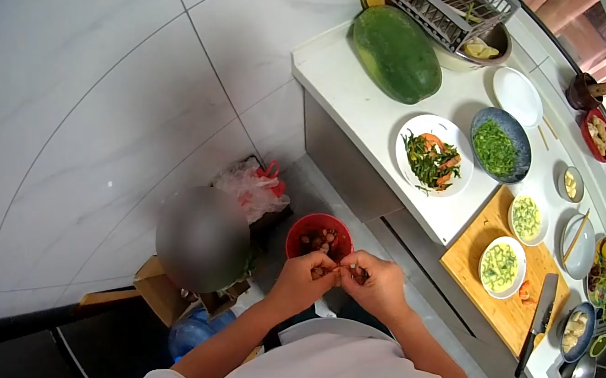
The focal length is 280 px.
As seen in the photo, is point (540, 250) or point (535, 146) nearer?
point (540, 250)

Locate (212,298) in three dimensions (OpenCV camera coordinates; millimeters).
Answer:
(-457, 522, 1260)

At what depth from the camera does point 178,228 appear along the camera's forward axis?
1091 millimetres

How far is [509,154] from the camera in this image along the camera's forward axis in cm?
57.7

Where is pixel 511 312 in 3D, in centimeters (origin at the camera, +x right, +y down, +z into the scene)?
(52.9, 31.9, 52.6)

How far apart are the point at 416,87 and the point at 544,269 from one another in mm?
614

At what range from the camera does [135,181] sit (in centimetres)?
57.5

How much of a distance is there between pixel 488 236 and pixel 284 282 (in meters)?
0.50

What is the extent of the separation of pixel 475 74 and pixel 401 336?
2.464ft

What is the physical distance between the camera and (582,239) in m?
0.53

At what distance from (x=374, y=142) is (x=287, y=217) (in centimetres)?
96.6

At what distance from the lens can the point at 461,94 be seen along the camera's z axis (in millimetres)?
663

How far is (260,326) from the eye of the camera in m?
0.37

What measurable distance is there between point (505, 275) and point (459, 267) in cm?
12.9

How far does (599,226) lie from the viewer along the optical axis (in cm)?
57.2

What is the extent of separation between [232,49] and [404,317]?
0.57 m

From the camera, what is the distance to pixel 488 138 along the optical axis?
587 millimetres

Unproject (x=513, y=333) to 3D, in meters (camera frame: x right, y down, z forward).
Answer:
(0.550, 0.387, 0.519)

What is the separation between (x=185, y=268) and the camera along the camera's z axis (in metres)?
1.22
